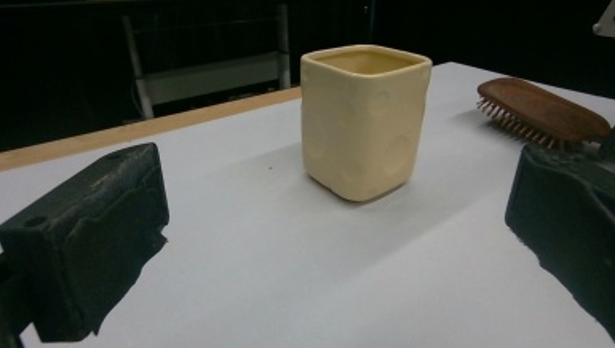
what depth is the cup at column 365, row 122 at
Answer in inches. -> 9.6 in
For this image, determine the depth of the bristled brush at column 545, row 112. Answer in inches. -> 14.8 in
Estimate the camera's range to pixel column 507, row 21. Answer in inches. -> 32.7 in
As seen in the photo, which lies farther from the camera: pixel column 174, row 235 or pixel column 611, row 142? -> pixel column 611, row 142
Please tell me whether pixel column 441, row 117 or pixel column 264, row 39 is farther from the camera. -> pixel column 264, row 39
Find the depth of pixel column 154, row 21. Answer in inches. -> 63.2 in
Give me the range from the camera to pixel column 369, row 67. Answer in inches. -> 12.1 in
